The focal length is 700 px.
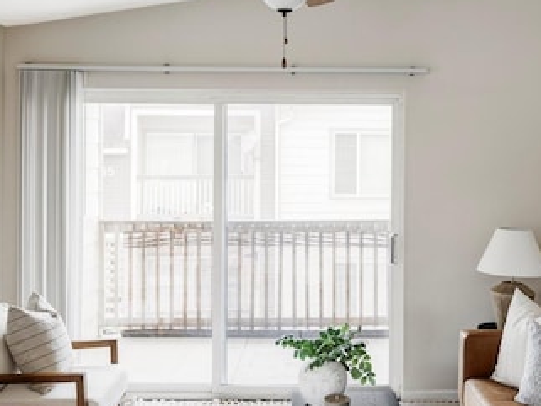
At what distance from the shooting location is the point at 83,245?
4.64 metres

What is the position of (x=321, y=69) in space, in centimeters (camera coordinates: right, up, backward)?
(33, 86, -453)

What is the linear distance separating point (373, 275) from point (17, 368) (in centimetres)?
233

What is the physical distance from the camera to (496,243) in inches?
165

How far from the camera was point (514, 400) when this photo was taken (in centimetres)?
336

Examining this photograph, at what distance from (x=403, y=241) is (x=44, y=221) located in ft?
7.66

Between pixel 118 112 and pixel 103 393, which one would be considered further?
pixel 118 112

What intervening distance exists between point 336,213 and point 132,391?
6.02 ft

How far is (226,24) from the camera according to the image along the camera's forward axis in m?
4.58

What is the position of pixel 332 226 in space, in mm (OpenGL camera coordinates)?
(425, -160, -4737)

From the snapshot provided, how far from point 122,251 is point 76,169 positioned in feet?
2.12

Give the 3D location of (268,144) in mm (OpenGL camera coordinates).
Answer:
(-9, 397, -4722)

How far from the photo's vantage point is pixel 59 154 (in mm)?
4546

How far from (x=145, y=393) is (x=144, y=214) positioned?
3.96 ft

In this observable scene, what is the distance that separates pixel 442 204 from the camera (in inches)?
180

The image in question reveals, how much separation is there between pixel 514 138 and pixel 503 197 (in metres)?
0.39

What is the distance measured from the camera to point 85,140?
467 centimetres

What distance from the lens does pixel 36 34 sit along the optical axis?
4.60 metres

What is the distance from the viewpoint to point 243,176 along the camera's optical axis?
4.73 meters

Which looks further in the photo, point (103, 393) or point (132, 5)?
point (132, 5)
